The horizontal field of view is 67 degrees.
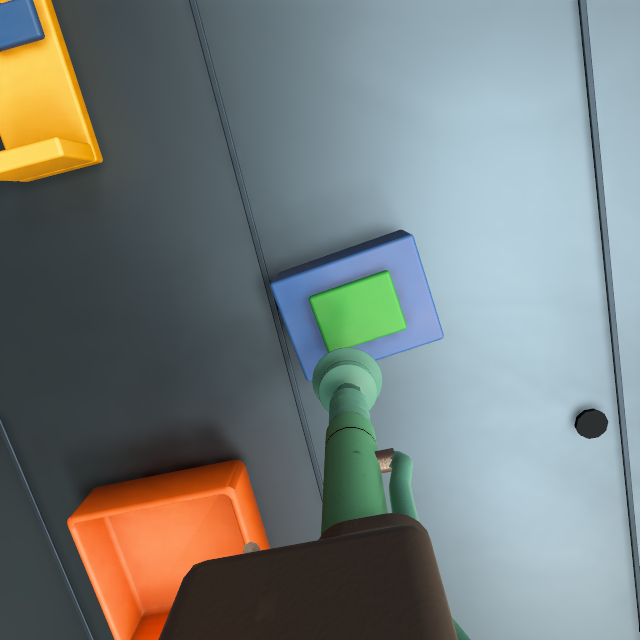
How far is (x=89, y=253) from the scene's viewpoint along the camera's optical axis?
29.9 cm

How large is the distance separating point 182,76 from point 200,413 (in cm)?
20.4

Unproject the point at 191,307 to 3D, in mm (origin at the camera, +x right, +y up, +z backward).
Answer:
(-80, 8, -305)

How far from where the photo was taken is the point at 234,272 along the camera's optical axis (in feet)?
0.98

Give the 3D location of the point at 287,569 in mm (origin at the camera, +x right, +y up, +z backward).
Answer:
(-4, -29, -57)

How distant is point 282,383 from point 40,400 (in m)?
0.16

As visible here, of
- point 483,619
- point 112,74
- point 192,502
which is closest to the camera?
point 112,74

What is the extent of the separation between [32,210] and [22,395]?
0.402ft

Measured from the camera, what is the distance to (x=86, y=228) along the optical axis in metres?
0.29

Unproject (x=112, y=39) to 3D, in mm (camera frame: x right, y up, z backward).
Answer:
(-115, 155, -269)

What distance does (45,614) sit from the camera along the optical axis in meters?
0.37

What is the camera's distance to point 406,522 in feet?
0.36

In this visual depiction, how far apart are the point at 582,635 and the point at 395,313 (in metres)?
0.30

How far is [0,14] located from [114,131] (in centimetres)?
7.4

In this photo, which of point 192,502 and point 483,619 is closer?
point 192,502

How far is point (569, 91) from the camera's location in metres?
0.27

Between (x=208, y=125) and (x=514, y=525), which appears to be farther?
(x=514, y=525)

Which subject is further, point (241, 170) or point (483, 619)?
point (483, 619)

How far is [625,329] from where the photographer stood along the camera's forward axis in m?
0.30

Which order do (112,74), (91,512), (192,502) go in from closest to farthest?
(112,74) < (91,512) < (192,502)

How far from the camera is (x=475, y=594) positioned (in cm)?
35.0

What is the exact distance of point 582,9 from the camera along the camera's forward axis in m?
0.26

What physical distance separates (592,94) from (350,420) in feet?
0.76
